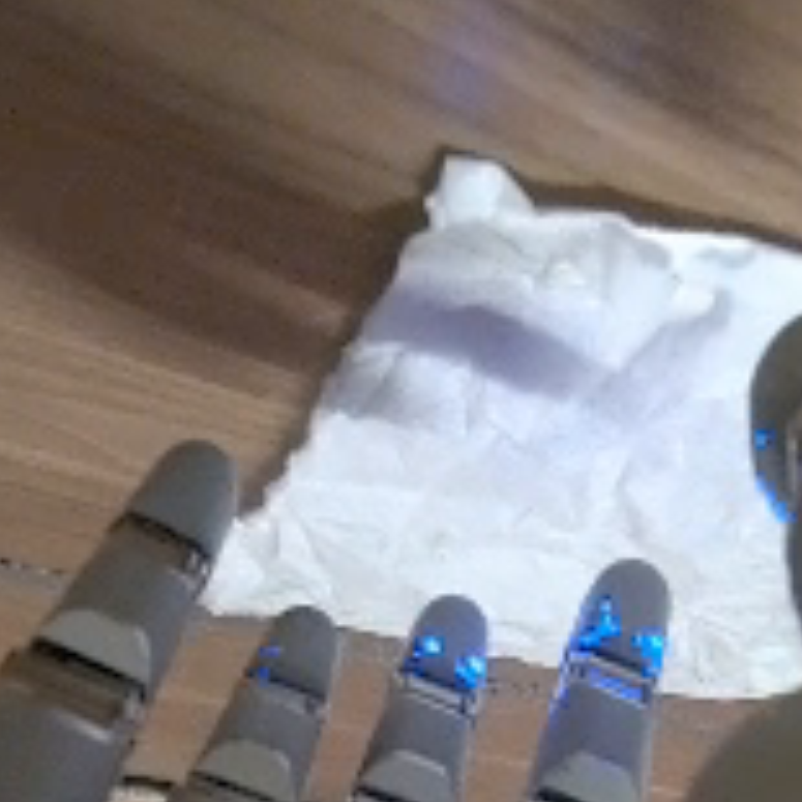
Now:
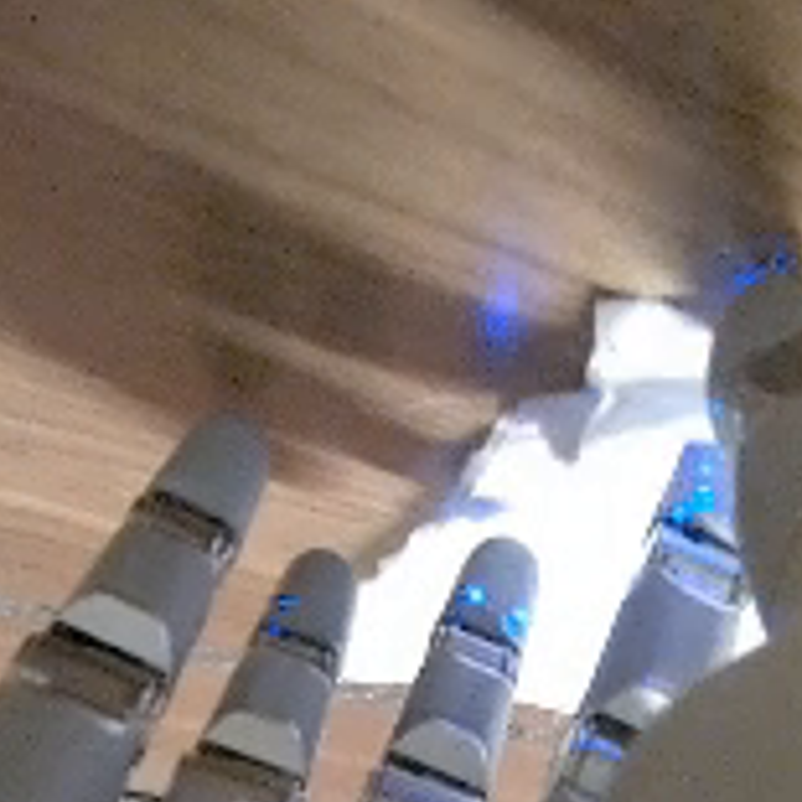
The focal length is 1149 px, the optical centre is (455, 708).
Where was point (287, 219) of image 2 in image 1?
[188, 139]
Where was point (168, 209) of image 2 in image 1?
[83, 131]
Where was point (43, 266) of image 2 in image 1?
out of view
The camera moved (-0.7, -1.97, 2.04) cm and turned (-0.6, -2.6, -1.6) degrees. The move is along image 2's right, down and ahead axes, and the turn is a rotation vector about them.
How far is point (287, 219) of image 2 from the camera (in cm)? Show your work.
Match in image 1: (188, 139)
Lens distortion: small, but non-square pixels can throw off triangulation
Estimated depth ≈ 13.0 cm
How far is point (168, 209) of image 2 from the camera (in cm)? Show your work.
Match in image 1: (83, 131)
Lens distortion: small, but non-square pixels can throw off triangulation
Estimated depth ≈ 13.1 cm
